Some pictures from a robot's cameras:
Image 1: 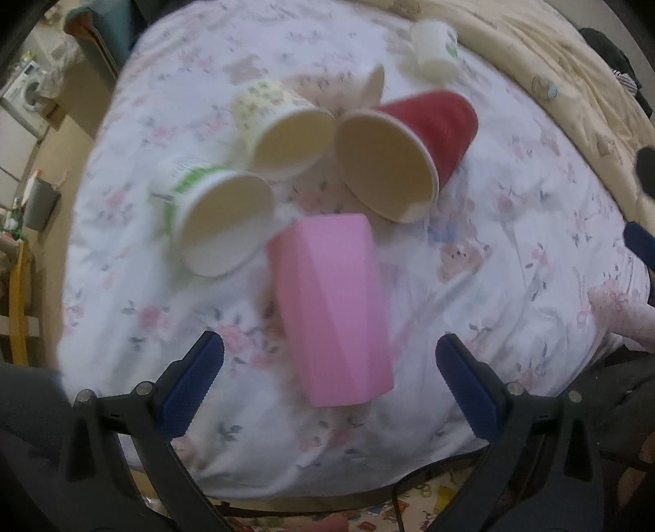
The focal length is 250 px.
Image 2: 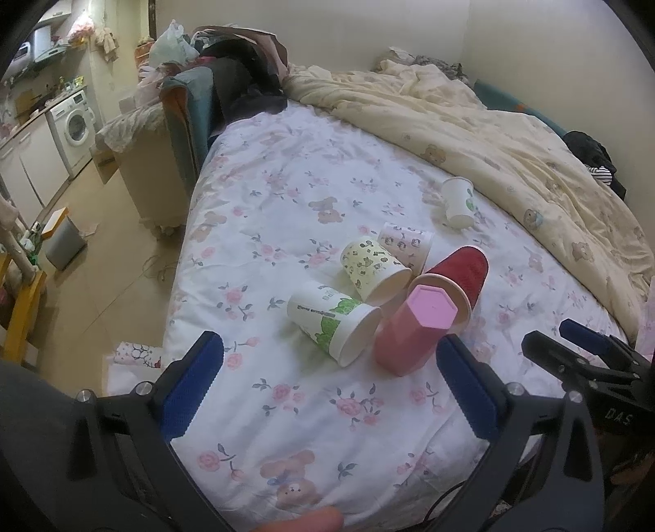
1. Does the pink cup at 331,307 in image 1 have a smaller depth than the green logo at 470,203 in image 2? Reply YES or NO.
YES
